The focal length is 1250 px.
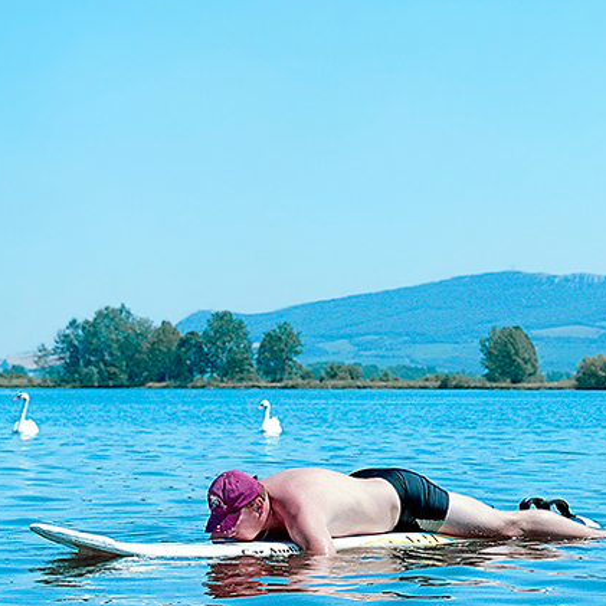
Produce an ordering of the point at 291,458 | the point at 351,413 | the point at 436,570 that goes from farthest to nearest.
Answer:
1. the point at 351,413
2. the point at 291,458
3. the point at 436,570

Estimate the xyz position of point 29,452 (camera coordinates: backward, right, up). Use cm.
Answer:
(-3152, -681, -376)

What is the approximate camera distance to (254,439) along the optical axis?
39.1m

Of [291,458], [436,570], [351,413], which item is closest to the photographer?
[436,570]

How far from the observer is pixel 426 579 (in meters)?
10.6

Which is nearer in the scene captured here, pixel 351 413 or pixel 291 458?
pixel 291 458

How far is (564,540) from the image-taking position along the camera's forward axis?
508 inches

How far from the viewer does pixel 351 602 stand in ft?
31.5

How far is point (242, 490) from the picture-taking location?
36.9 ft

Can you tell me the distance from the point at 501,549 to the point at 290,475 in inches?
92.8

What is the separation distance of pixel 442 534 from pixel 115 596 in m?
3.98

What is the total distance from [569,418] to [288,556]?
49506mm

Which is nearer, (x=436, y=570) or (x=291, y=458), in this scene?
(x=436, y=570)

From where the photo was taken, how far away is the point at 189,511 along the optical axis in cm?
1642

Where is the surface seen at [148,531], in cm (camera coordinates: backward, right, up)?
(-1417, -173, -259)

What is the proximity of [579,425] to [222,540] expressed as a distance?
130ft

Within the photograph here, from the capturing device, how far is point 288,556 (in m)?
11.3

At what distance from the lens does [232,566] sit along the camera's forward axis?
1123 cm

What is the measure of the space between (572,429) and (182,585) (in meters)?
36.2

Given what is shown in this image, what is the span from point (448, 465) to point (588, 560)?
13.7m

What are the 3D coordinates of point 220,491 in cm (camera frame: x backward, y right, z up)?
(-1132, -74, -171)

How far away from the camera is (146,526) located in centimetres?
1475
